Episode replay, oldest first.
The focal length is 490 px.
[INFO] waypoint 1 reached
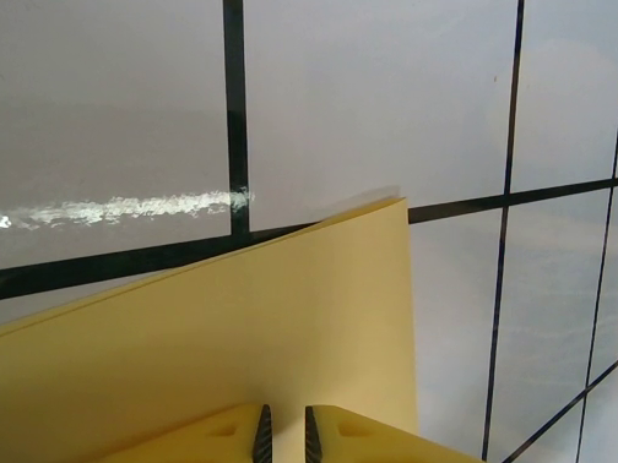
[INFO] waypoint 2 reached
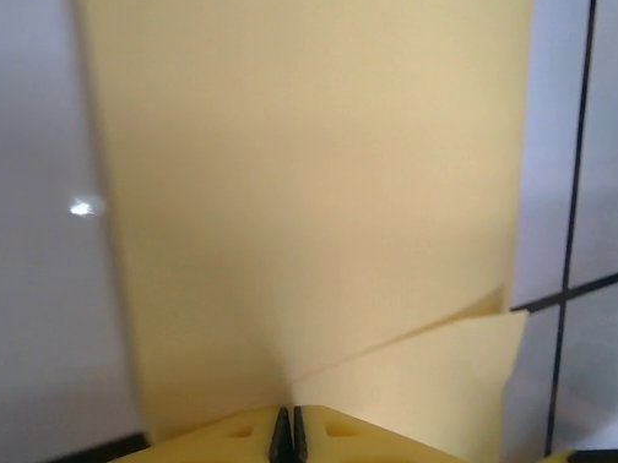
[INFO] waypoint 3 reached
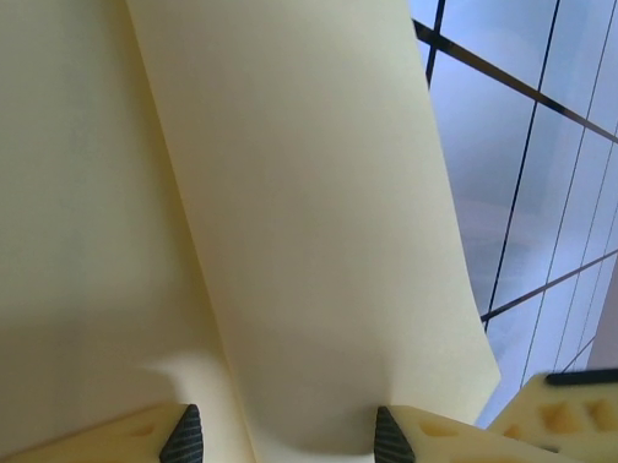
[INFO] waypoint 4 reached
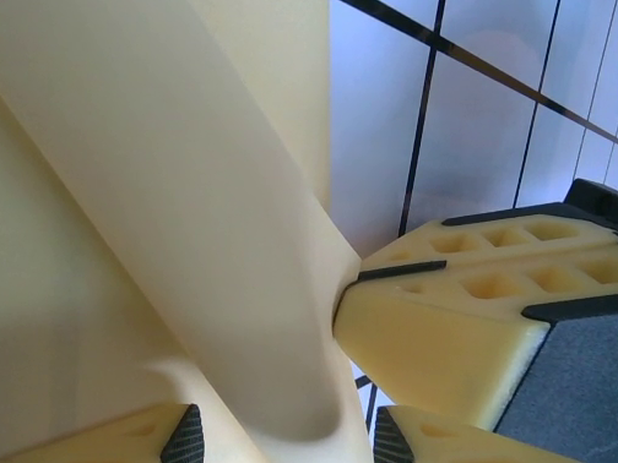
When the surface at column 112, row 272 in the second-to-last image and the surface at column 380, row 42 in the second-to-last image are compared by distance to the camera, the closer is the surface at column 112, row 272 in the second-to-last image.
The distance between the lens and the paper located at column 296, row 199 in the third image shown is 90 millimeters.
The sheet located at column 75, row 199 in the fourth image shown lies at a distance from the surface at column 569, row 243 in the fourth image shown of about 103 millimeters.
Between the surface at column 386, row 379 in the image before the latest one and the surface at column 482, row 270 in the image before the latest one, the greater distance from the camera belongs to the surface at column 482, row 270 in the image before the latest one.
